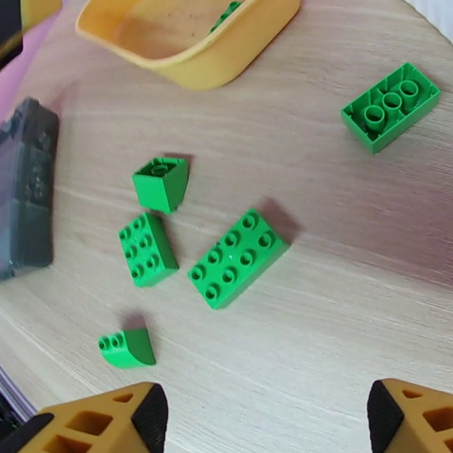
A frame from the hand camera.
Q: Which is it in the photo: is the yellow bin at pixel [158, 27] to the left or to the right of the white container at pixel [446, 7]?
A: Left
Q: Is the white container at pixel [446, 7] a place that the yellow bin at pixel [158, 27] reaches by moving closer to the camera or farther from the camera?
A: Closer
